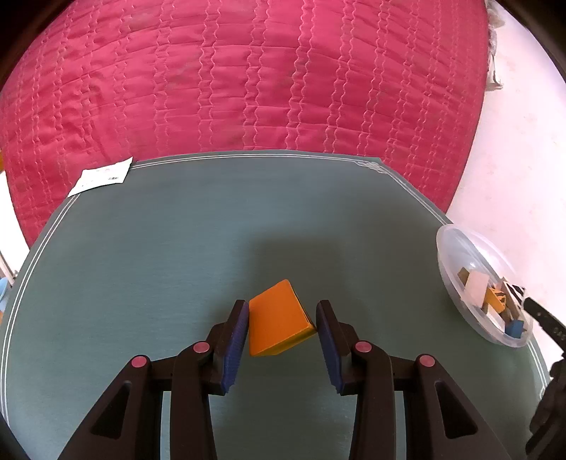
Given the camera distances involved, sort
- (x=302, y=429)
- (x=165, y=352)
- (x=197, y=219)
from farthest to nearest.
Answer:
(x=197, y=219)
(x=165, y=352)
(x=302, y=429)

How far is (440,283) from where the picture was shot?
225 mm

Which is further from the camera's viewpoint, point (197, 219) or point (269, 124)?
point (269, 124)

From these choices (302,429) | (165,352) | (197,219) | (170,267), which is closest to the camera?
(302,429)

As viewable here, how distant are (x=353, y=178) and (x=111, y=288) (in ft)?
1.45

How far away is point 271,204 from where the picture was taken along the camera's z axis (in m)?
0.30

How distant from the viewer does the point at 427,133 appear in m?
0.51

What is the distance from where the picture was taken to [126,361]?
121 mm

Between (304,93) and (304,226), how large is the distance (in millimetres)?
345

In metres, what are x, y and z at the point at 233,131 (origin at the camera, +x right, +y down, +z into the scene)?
(-0.111, -0.257, 0.422)

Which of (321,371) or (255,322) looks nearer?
(255,322)

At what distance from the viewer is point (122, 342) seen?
131 millimetres

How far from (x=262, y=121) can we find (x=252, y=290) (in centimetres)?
39.7

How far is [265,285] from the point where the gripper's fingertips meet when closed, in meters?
0.07

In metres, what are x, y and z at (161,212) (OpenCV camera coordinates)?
(-0.166, -0.050, 0.260)

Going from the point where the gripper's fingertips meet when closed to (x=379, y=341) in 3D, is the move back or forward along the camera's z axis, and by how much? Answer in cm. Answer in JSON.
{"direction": "forward", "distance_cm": 3.5}

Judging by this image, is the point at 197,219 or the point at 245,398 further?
the point at 197,219

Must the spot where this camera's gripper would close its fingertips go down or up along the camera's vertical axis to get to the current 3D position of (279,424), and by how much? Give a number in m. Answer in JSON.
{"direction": "down", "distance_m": 0.082}

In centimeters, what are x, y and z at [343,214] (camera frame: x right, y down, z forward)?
(8.6, -4.9, 30.5)

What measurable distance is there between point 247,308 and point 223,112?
0.43m

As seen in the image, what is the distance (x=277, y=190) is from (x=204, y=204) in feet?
0.37

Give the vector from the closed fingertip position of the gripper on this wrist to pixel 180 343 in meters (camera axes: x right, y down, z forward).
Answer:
(-0.080, 0.038, 0.014)

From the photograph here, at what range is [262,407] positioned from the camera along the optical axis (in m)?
0.12

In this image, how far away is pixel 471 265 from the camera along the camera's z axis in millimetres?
258

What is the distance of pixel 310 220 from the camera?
0.929ft

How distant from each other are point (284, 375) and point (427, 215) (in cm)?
38.5

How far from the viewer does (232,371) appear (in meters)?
0.07
